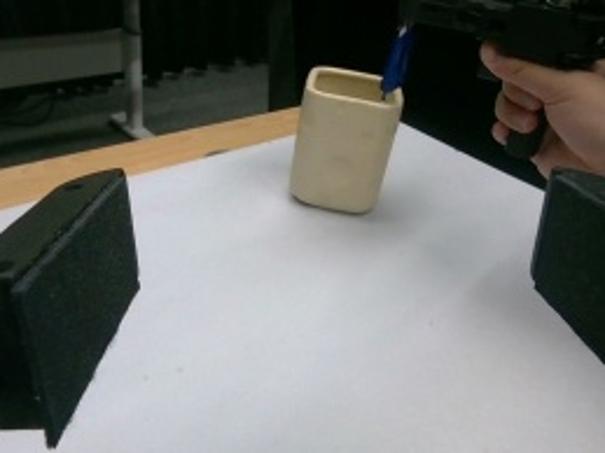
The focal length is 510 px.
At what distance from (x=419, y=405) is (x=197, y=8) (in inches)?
92.46

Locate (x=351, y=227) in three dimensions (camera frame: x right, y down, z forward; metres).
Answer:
(0.042, 0.001, 0.443)

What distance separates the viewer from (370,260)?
408 mm

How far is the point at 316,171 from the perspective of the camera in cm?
43.6

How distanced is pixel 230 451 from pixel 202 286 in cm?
12.8

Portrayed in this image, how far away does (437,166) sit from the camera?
1.876 feet

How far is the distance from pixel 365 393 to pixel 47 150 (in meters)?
1.80

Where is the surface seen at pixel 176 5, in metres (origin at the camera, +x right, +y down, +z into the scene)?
(-0.559, -0.978, 2.222)

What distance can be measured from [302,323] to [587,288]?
0.26 meters

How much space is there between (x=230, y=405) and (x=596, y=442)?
20.9 centimetres

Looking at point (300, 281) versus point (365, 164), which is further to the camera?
point (365, 164)

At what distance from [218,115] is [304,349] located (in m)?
1.95

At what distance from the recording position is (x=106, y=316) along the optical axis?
0.293 ft

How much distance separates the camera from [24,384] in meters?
0.07

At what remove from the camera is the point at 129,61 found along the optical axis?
1.75 meters

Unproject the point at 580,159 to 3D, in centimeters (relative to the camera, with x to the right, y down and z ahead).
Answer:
(19.2, -4.6, 35.0)

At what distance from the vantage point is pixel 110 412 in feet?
0.88

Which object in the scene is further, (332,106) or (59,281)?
(332,106)

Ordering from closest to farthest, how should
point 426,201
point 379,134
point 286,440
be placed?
point 286,440 < point 379,134 < point 426,201

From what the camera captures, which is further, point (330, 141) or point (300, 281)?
point (330, 141)

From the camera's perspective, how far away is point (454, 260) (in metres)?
0.42

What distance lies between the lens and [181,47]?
7.681ft

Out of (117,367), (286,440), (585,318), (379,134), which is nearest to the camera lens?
(585,318)
